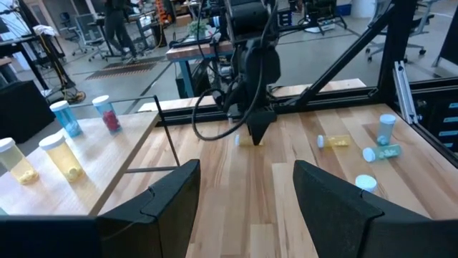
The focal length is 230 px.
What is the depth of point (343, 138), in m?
0.499
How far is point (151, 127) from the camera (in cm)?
40.7
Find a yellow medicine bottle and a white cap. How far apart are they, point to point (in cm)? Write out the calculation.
Yellow medicine bottle: pixel (53, 144), depth: about 27.5 cm
White cap: pixel (365, 182), depth: about 32.8 cm
Gap across the image: about 40.8 cm
Depth gap = 32.8 - 27.5 = 5.3 cm
Total distance = sqrt(gap across the image^2 + depth gap^2) = sqrt(40.8^2 + 5.3^2) = 41.1 cm
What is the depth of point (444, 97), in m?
0.572
